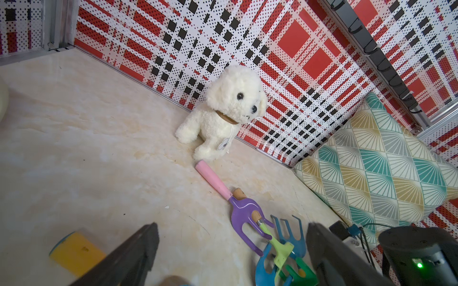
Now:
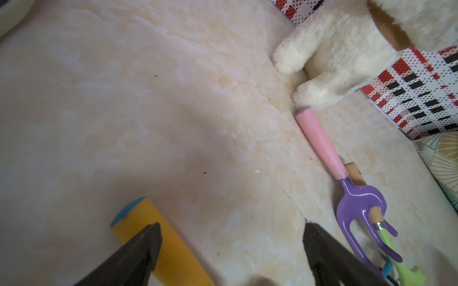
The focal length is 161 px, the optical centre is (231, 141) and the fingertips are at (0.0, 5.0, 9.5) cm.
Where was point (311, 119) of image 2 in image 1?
[204, 167]
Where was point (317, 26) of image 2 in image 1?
[195, 117]
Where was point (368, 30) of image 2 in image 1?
[216, 117]
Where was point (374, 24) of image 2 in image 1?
[218, 115]
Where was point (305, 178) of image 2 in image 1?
[206, 205]
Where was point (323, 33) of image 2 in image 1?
[199, 119]
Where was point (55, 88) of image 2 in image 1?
[4, 179]
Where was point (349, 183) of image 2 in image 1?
[236, 201]
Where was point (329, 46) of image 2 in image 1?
[203, 125]
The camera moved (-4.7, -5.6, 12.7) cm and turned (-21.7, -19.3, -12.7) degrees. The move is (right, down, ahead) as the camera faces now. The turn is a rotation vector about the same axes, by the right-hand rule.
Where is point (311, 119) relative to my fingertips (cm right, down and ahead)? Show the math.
Match in image 1: (204, 167)
Lens distortion: small
With the camera's turn undone = (204, 167) rotated by (21.7, 19.3, 12.7) degrees = (261, 105)
Shift in x = 261 - 311 = -50 px
Pixels from centre = 261 - 231 = 30 px
Depth = (focal length * move right - pixels from centre * move ahead) / shift = (161 * (-4.7) - 30 * 12.7) / (-50) = (-756.7 - 381) / (-50) = -1137.7 / (-50) = 22.8 cm
Right of the camera ≈ 11.3 cm
Down from the camera ≈ -2.9 cm
Offset = (right, down, depth) - fingertips = (11.3, -2.9, 22.8) - (0.0, 5.0, 9.5) = (11.3, -7.9, 13.3) cm
Is that point where the fingertips would close? no
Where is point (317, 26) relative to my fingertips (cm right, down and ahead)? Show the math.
Match in image 1: (195, 117)
Lens distortion: small
With the camera's turn undone = (195, 117) rotated by (21.7, 19.3, 12.7) degrees = (263, 46)
Shift in x = 263 - 317 = -54 px
Pixels from centre = 263 - 231 = 32 px
Depth = (focal length * move right - pixels from centre * move ahead) / shift = (161 * (-4.7) - 32 * 12.7) / (-54) = (-756.7 - 406.4) / (-54) = -1163.1 / (-54) = 21.5 cm
Right of the camera ≈ 11.5 cm
Down from the camera ≈ -14.4 cm
Offset = (right, down, depth) - fingertips = (11.5, -14.4, 21.5) - (0.0, 5.0, 9.5) = (11.5, -19.4, 12.0) cm
Is that point where the fingertips would close? no
